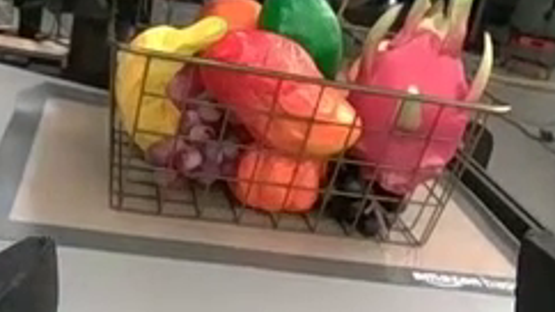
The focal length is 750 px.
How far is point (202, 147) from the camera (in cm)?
50.5
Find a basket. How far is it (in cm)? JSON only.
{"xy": [315, 196], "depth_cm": 54.1}
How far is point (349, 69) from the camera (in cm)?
55.6
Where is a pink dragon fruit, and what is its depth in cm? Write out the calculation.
Pixel: (411, 63)
Opposite edges: (383, 15), (477, 109)
Size in the image = √((477 − 383)² + (109 − 15)²) = 133 px
Physical size ≈ 9.4 cm
Depth = focal length × physical size / size in the image = 750 × 9.4 / 133 = 53.0 cm
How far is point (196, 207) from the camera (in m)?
0.54
